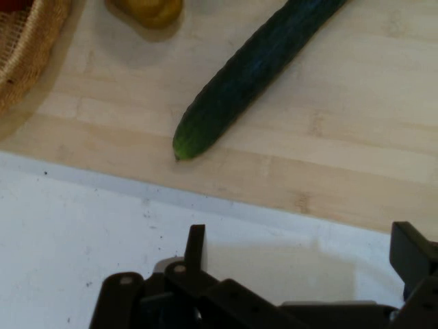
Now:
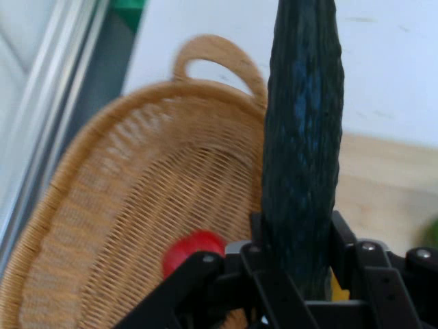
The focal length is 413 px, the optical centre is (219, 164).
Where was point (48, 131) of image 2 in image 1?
out of view
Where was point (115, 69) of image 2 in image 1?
out of view
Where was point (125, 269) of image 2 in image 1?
out of view
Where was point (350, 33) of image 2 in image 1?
out of view
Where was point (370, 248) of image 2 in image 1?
out of view
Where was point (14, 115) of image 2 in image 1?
out of view
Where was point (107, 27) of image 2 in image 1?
out of view
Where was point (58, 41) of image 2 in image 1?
out of view
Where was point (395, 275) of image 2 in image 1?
on the gripper
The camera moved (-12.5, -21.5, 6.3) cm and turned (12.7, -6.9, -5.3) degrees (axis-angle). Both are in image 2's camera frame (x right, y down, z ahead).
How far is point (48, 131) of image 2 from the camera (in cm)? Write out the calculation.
Same point in image 1: out of view, so can't triangulate
Depth by eye ~ 59.6 cm
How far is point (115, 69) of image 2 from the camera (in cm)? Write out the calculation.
Same point in image 1: out of view, so can't triangulate
Depth by eye ~ 72.6 cm
